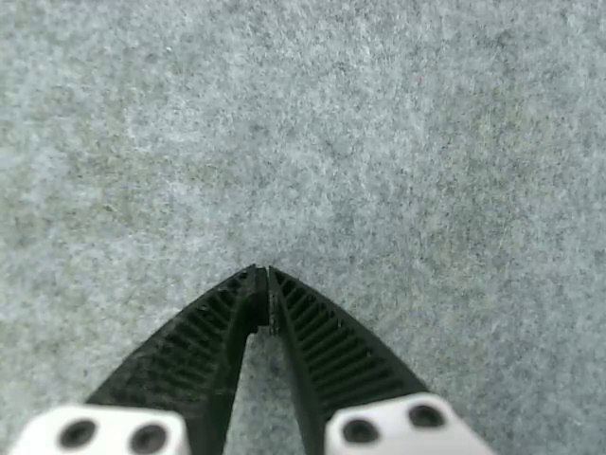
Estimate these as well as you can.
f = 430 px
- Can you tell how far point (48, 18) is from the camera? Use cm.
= 13.6
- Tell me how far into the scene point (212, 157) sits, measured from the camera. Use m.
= 0.136
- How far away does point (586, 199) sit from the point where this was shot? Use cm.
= 14.2
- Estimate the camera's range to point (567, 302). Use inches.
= 5.5
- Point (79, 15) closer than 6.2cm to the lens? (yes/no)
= no
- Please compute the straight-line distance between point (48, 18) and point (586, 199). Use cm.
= 18.3
